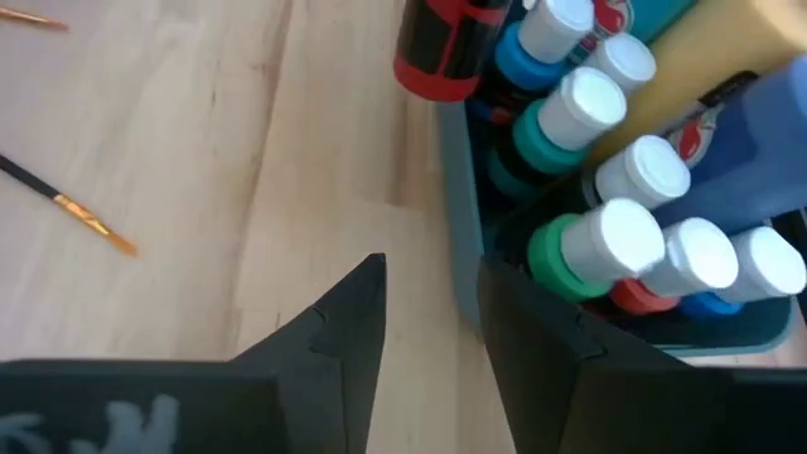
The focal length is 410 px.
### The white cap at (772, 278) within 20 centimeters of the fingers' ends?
yes

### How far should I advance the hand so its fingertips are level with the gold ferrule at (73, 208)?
7.7 centimeters

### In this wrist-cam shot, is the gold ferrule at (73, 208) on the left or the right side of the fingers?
left

